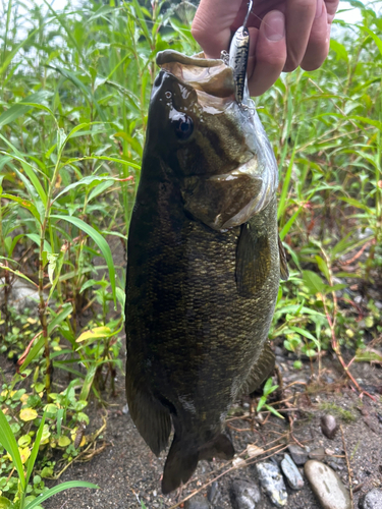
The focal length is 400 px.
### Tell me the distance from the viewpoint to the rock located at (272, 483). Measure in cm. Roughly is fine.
58 cm

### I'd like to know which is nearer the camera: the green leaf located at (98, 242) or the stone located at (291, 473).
the green leaf

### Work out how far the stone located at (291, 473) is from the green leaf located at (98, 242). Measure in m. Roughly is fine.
0.45 m

